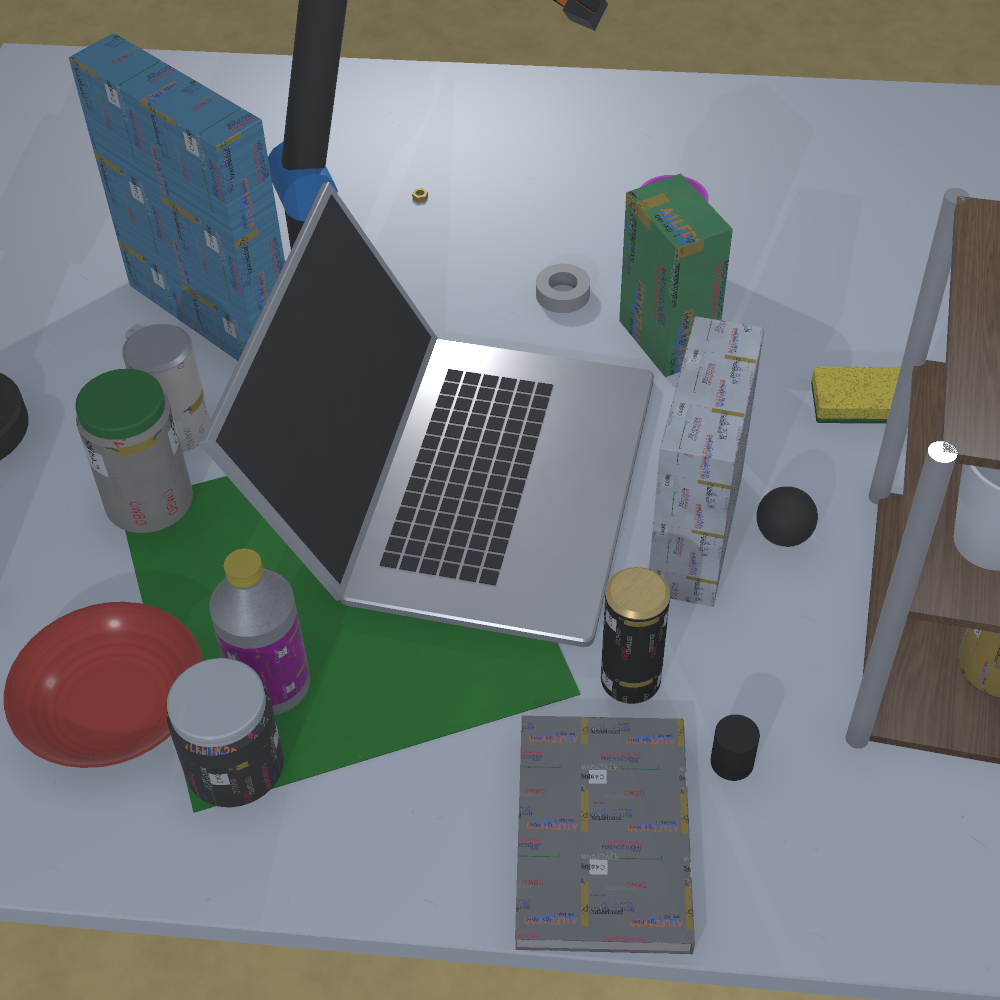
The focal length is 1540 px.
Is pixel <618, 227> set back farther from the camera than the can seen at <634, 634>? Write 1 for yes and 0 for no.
1
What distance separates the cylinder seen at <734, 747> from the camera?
Depth: 1.27 m.
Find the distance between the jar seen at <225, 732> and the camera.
1.21 m from the camera.
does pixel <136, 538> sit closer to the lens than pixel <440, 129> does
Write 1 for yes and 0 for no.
1
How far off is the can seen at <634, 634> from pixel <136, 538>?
It's about 0.51 m.
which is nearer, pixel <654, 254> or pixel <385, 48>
Pixel <654, 254> is closest.
